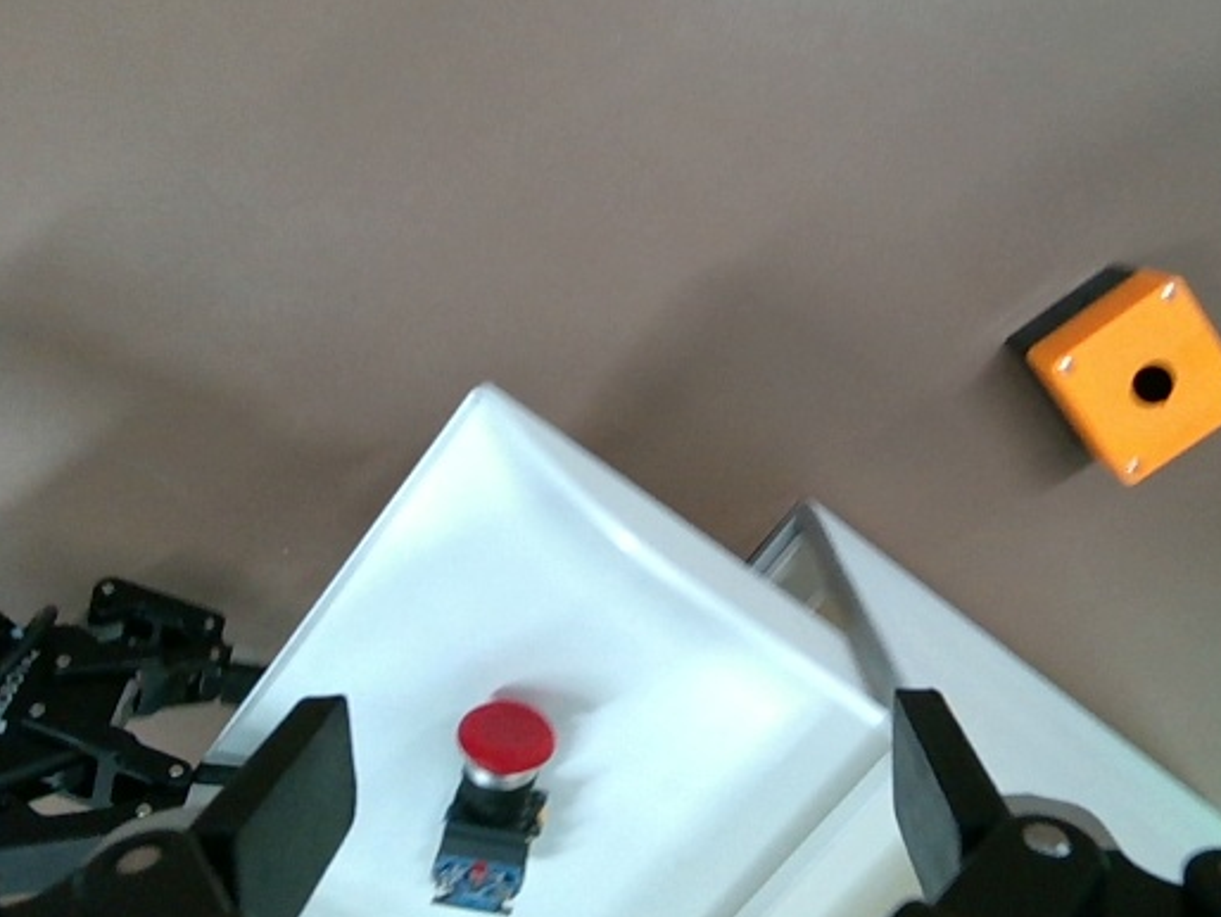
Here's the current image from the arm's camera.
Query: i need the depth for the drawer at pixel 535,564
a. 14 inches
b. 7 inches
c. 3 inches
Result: a
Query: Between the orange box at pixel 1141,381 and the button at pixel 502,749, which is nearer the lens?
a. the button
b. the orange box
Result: a
